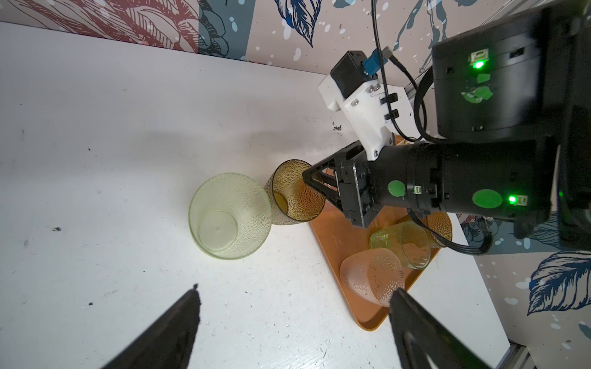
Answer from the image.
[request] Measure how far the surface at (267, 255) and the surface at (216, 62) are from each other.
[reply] 0.335 m
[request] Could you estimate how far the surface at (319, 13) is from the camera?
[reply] 0.395 m
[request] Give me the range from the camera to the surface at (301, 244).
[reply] 0.346 m
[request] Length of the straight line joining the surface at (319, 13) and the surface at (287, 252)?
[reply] 0.413 m
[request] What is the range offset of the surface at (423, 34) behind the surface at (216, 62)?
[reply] 0.127 m
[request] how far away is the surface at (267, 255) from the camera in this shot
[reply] 0.316 m
